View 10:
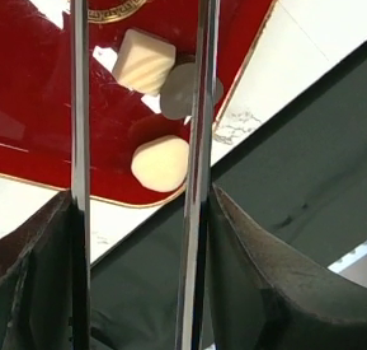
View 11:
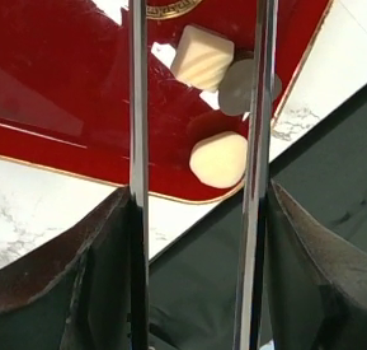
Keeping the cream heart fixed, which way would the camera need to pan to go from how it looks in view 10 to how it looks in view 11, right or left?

left

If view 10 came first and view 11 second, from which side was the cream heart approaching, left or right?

left

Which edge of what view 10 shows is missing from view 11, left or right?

right

